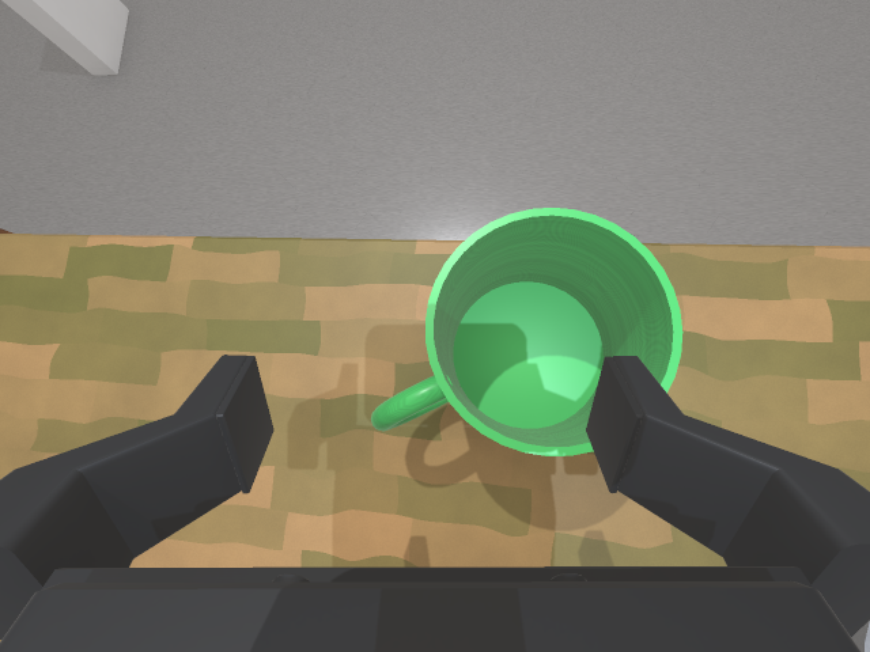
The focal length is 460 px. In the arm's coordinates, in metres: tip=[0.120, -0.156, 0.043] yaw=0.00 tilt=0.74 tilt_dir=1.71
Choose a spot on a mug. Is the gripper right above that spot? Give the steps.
Mug: pixel (540, 328)
Where the gripper would land if lowered vertically: (449, 396)
Gap right in the image: about 0.042 m
Gap up in the image: about 0.038 m
Image right, in the arm's axes = (cos(yaw), sin(yaw)) = (cos(0.00), sin(0.00)) = (1.000, 0.000)
Image up, in the arm's axes = (-sin(yaw), cos(yaw)) = (0.000, 1.000)
Move = gap right * image right + gap up * image up = 0.042 * (1.000, 0.000) + 0.038 * (0.000, 1.000) = (0.042, 0.038) m
Target = tip + move = (0.120, -0.156) + (0.042, 0.038) = (0.162, -0.118) m
Length of the move = sqrt(0.042^2 + 0.038^2) = 0.057 m
Lined up (within 0.02 m)? 0.057 >= 0.02, so no
